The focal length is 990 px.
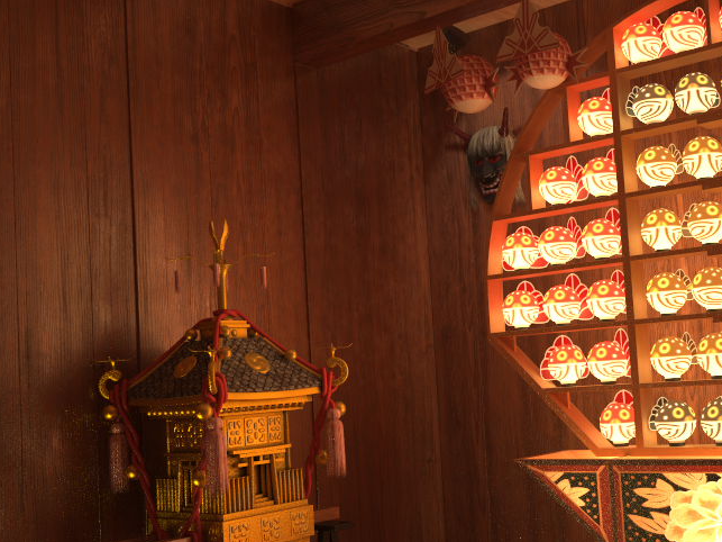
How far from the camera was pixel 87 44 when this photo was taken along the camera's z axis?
356 cm

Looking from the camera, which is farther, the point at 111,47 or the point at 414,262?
the point at 414,262

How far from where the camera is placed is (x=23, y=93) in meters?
3.37

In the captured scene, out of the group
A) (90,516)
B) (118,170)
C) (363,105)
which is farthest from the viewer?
(363,105)

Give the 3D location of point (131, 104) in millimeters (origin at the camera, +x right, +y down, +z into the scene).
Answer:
(-799, -586, 3653)

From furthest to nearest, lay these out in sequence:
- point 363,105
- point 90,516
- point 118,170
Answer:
point 363,105
point 118,170
point 90,516

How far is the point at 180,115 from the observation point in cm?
381

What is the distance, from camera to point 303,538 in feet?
11.0

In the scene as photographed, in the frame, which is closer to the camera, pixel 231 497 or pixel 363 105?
pixel 231 497

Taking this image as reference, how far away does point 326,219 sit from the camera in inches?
169

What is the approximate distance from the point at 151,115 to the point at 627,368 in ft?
6.34

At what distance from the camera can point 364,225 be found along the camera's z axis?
176 inches

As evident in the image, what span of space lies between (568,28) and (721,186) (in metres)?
1.42

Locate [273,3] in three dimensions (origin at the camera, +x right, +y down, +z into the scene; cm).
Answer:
(-35, -110, 423)

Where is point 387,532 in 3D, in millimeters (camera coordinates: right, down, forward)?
(118, 1149, 4353)

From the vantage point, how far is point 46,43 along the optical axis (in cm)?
345

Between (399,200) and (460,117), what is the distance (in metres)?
0.49

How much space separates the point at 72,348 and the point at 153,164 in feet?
2.39

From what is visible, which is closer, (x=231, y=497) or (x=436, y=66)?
(x=231, y=497)

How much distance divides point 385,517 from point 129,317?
1517 millimetres

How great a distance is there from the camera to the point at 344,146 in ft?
14.6

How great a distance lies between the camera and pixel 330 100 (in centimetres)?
441

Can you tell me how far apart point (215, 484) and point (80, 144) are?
1.27m
